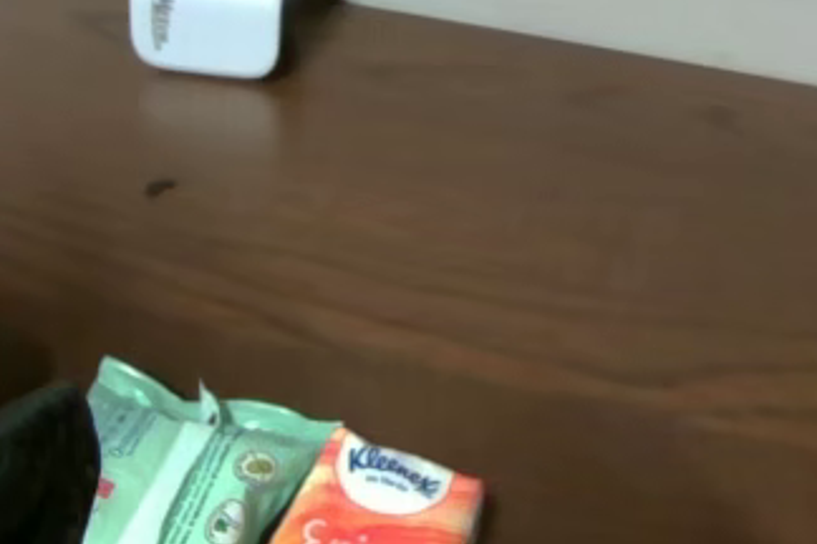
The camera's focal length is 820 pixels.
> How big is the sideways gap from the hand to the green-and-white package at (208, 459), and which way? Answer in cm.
Left by 8.3 centimeters.
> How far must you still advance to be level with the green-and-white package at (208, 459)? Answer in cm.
10.4 centimeters.
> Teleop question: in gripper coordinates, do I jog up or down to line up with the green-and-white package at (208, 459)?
Down.
